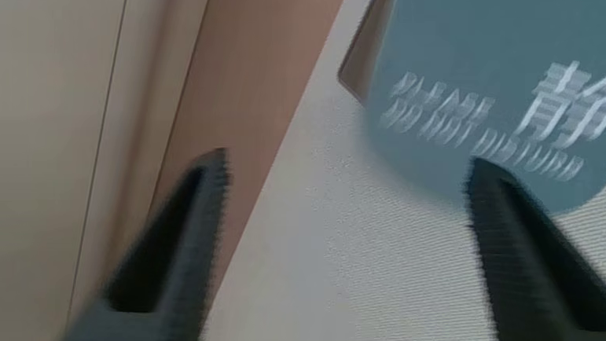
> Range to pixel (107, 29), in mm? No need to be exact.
Maybe 430 mm.
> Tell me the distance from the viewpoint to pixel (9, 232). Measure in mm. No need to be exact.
That's 522 mm.
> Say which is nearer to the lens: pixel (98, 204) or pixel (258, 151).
Pixel (258, 151) is closest.
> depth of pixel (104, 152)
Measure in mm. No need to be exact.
It's about 512 mm away.
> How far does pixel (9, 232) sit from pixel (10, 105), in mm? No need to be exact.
About 159 mm.
